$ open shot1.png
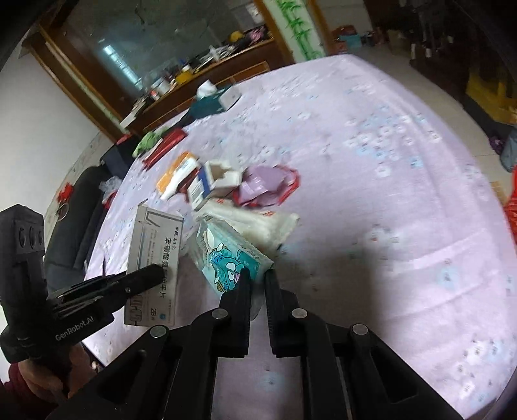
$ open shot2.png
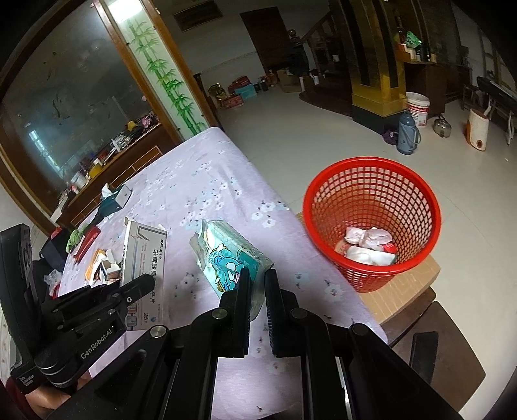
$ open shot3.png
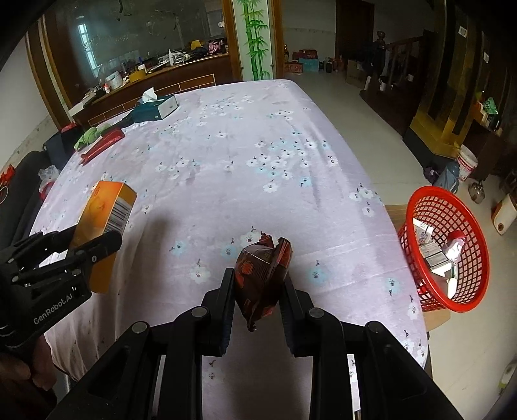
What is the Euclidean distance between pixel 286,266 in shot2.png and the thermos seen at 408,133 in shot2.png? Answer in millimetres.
1642 mm.
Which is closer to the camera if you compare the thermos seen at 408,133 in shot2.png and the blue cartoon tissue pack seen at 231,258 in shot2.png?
The blue cartoon tissue pack.
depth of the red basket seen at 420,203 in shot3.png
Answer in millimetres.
242 mm.
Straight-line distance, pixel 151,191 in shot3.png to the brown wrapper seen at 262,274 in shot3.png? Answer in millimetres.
299 mm.
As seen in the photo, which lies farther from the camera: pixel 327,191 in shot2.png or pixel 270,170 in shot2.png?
Pixel 270,170 in shot2.png.
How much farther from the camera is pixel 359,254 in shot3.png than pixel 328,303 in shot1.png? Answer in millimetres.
53 mm.
